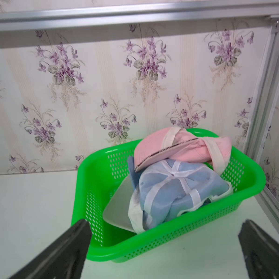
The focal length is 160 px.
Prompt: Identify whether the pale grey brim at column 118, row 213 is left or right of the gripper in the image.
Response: left

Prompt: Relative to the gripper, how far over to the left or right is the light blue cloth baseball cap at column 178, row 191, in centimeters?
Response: right: 2.8cm

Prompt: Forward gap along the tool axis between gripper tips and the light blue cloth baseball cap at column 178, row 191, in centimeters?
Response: 14.2cm

